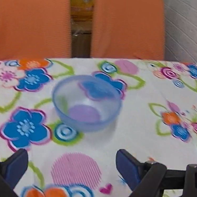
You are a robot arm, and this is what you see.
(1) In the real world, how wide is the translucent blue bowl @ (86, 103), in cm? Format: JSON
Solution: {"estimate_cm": 9.8}
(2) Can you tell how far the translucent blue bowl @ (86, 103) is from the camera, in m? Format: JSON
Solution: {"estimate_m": 0.331}
